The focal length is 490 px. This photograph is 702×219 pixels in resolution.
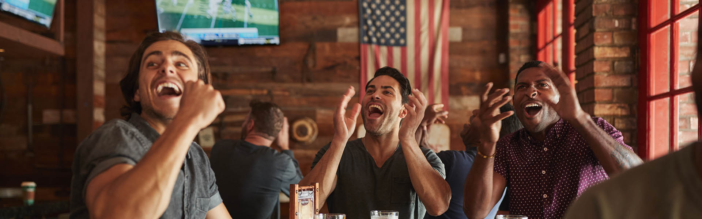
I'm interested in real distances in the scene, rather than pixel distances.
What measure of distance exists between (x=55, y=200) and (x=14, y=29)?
7.08 ft

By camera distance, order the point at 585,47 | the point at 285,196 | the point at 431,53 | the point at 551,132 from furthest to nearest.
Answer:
1. the point at 431,53
2. the point at 285,196
3. the point at 585,47
4. the point at 551,132

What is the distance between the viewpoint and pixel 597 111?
289 cm

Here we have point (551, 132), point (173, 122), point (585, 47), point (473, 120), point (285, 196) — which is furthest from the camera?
point (285, 196)

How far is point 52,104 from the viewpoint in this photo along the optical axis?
484cm

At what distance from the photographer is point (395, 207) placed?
2.06m

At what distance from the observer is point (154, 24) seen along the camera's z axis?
4891mm

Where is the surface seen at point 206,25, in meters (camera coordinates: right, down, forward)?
(-1.38, -0.80, 4.67)

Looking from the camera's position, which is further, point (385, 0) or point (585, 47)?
point (385, 0)

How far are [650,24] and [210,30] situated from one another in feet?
11.8

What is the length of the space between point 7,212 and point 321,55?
284cm

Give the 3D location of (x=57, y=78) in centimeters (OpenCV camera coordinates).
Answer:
(-292, -31, 486)

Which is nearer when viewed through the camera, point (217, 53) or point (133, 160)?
point (133, 160)

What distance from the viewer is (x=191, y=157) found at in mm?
1482

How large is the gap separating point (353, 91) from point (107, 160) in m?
1.23

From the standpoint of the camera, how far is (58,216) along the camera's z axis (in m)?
3.77

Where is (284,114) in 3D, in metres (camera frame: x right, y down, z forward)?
(-0.65, 0.04, 4.75)

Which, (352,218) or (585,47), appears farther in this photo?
(585,47)

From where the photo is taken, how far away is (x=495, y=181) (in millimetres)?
2039

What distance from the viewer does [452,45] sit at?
4754mm

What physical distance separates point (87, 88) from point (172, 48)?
3.79m

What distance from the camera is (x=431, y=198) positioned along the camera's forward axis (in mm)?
1950

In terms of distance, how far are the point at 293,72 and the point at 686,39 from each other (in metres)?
3.27
